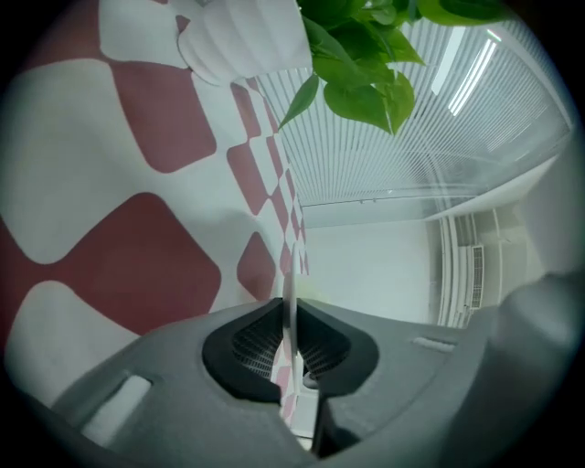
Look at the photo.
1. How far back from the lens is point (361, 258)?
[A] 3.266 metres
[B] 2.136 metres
[B] 2.136 metres
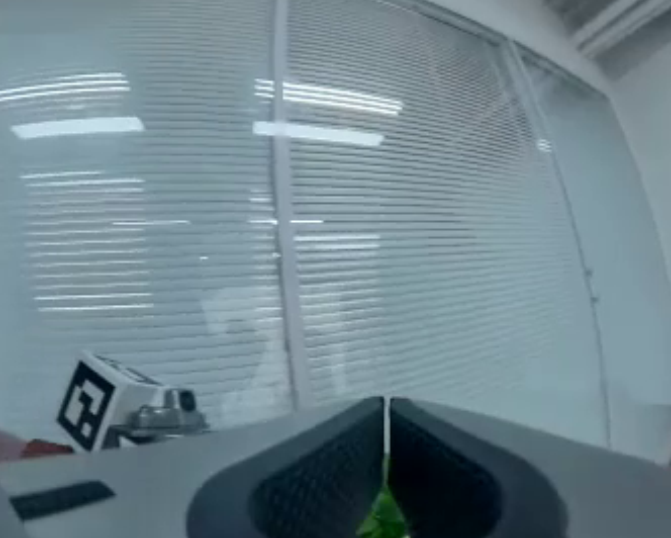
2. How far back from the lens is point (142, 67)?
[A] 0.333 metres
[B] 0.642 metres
[B] 0.642 metres
